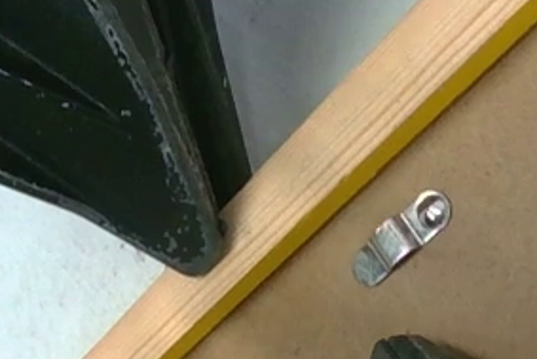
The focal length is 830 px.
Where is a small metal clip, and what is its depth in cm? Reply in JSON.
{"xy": [420, 221], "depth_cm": 15.2}
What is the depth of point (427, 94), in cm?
14.2
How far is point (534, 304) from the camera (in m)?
0.137
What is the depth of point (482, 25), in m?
0.135
